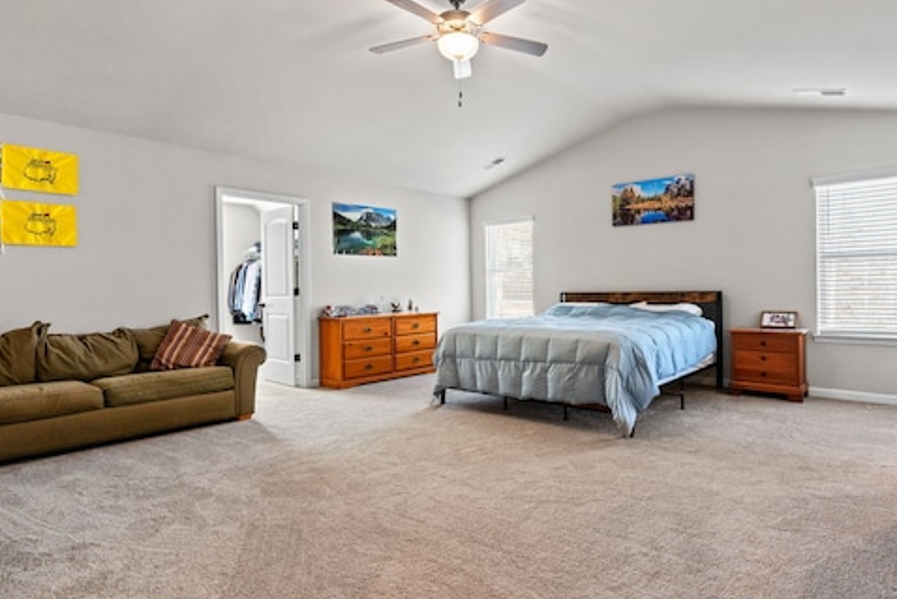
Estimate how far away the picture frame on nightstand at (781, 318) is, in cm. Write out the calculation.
Endpoints: (759, 319), (799, 320)
Physical span ≈ 37.8 cm
Span in pixels = sqrt((799 - 759)^2 + (320 - 319)^2) = 40 px
Focal length ≈ 580 px
Depth = focal length * physical span / span in pixels = 580 * 37.8 / 40 = 548.1 cm
